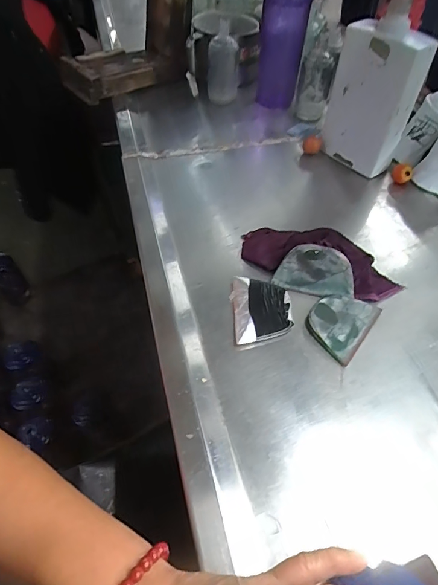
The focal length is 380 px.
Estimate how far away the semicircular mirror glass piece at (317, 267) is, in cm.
42.4
